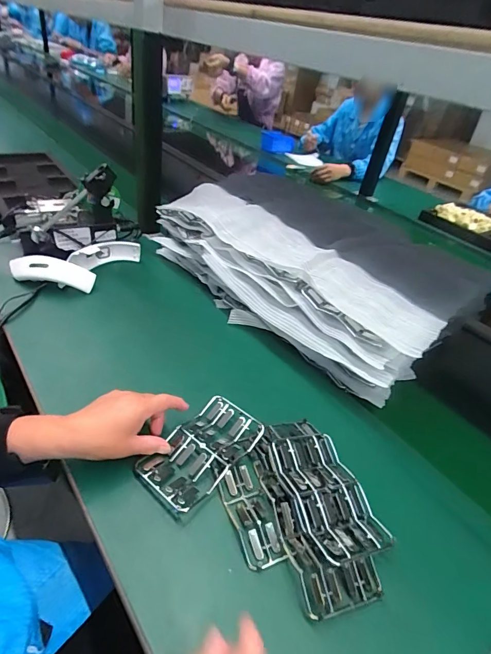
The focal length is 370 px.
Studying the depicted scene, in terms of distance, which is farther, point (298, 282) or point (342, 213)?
point (342, 213)

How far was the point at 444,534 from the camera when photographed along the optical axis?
1.552 ft

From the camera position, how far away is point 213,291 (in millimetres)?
764

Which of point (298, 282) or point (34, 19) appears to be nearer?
point (298, 282)

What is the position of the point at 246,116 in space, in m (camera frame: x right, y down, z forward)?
(0.007, -1.132, 2.019)

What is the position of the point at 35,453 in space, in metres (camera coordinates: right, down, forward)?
(-0.219, 0.132, 0.391)

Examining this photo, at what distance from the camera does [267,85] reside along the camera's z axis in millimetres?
1685

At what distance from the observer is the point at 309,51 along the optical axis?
0.48 metres

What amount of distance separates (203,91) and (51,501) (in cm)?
192.8

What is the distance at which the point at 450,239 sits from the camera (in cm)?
124.6

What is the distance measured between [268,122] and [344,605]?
2127 millimetres

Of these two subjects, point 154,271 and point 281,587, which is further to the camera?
point 154,271

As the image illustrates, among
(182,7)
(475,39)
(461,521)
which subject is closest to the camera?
(475,39)

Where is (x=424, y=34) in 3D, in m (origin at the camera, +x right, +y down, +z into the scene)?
(0.184, -0.301, 0.385)

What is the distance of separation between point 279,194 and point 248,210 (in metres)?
0.13

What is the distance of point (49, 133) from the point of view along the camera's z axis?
1.25 m

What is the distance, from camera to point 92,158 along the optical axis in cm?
115.7

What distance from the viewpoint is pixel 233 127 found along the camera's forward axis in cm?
173.1

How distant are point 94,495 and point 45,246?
0.47 m

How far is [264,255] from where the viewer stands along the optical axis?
64.3 cm

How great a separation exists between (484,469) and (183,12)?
2.780 ft

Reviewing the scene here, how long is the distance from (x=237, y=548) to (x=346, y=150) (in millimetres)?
1766

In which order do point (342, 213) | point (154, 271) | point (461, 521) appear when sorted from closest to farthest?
point (461, 521) → point (154, 271) → point (342, 213)
